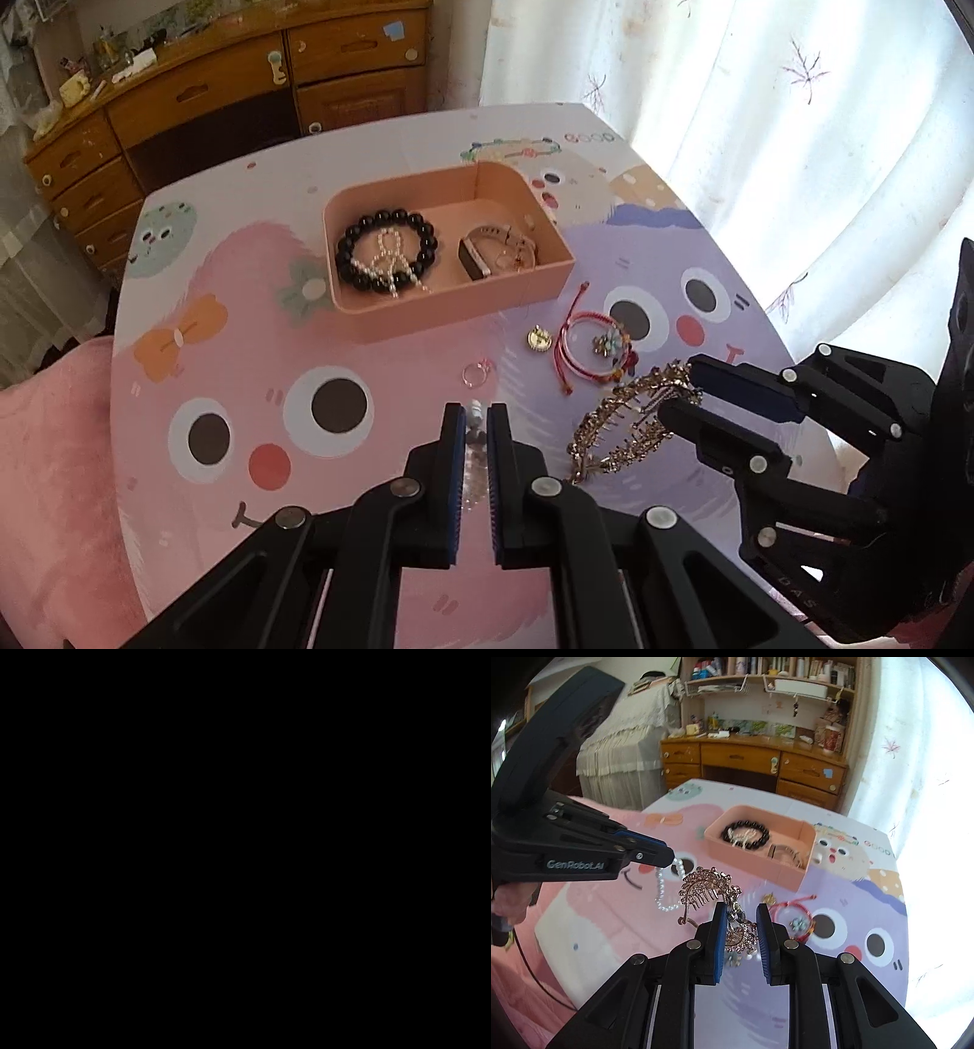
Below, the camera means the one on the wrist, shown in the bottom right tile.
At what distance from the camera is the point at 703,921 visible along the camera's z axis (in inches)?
9.67

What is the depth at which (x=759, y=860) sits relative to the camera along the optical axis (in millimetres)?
275

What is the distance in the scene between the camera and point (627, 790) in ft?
4.26

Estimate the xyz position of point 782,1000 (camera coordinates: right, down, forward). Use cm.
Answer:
(5.0, 16.3, 17.3)

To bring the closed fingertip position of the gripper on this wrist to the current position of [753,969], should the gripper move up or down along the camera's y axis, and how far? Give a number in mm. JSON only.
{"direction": "down", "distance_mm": 94}

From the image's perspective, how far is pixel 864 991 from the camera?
0.05 metres

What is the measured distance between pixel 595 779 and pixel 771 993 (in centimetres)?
216.0

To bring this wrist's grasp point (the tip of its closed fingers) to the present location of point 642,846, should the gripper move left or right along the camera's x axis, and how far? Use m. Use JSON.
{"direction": "left", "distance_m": 0.069}

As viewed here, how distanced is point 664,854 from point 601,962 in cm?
20.7

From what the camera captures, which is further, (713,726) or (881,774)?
(713,726)

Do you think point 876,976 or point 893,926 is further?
point 893,926

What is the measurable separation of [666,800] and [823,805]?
0.81 metres

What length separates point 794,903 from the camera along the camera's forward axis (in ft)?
0.87

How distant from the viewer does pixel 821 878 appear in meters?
0.30

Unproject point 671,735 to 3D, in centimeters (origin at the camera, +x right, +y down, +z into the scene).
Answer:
(-47.8, -89.3, 98.8)

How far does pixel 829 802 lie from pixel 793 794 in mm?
200

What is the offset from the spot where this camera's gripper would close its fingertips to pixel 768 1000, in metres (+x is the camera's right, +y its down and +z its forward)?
(0.032, 0.125, 0.045)

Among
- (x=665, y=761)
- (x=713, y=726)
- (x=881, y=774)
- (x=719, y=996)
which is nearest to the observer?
(x=719, y=996)

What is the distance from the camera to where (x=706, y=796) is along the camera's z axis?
49.3cm

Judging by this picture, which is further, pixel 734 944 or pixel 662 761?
pixel 662 761

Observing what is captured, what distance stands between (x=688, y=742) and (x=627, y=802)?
2.871ft

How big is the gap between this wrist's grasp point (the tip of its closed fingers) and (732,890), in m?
0.02

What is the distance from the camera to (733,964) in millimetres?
206

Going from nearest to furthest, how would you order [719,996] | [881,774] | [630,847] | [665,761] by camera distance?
[630,847]
[719,996]
[881,774]
[665,761]

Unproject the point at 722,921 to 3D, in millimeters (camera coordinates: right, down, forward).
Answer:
(-10, 31, 95)

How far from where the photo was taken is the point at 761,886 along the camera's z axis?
11.43 inches

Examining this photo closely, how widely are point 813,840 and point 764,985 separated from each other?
236 millimetres
